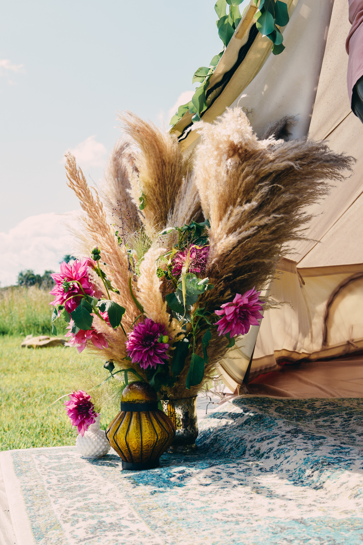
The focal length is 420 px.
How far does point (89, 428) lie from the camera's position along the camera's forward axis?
1616 millimetres

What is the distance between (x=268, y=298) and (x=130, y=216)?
2.00 feet

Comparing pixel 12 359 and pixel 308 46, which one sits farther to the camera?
pixel 12 359

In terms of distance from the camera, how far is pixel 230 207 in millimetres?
1333

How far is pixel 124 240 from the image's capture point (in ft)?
5.08

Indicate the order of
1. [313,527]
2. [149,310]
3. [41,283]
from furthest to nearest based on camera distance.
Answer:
[41,283]
[149,310]
[313,527]

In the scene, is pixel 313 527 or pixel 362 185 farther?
pixel 362 185

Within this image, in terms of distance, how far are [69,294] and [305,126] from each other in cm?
108

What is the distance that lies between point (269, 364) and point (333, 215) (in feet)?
3.31

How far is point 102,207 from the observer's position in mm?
1418

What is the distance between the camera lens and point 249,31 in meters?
1.62

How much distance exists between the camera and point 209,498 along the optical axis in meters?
1.10

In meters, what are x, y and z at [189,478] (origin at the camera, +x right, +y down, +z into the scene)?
(0.02, 0.62, 1.27)

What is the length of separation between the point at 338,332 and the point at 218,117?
2.17 metres

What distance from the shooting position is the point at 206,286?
4.20 feet

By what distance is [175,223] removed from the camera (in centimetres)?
151

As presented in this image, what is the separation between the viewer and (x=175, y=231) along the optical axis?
148 cm

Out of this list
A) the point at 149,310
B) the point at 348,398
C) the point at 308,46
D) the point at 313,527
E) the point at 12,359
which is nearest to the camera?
the point at 313,527

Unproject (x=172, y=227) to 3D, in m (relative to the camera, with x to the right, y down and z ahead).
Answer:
(-0.03, -0.16, 1.47)

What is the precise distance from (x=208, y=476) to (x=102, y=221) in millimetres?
873

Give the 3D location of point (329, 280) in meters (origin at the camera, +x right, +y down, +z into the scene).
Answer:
(1.10, 0.06, 3.12)

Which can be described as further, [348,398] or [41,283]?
[41,283]

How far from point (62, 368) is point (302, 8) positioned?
152 inches
